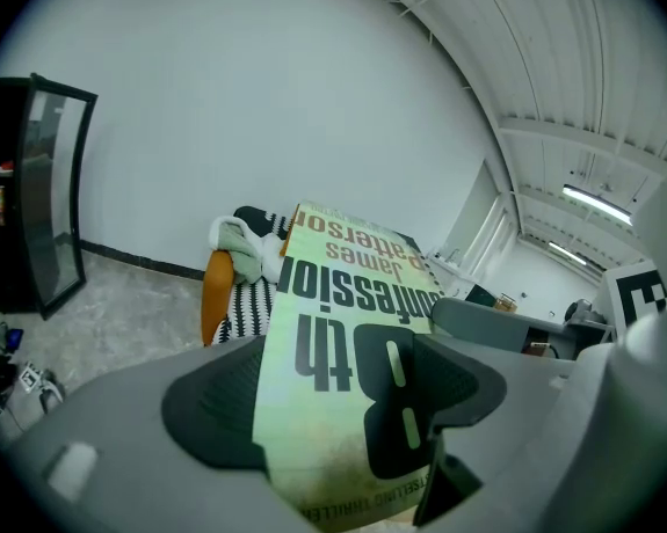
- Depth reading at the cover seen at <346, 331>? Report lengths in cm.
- around 9.8 centimeters
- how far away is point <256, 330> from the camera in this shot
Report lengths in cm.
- around 68.3 centimeters
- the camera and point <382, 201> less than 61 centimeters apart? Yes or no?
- no
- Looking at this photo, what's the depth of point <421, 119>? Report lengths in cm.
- around 110.5 centimeters
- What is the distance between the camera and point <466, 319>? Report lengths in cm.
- around 10.7 centimeters
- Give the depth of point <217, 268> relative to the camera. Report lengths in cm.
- around 58.1 centimeters
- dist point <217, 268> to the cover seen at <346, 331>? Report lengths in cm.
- around 64.7 centimeters
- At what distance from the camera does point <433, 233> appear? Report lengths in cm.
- around 190.4 centimeters
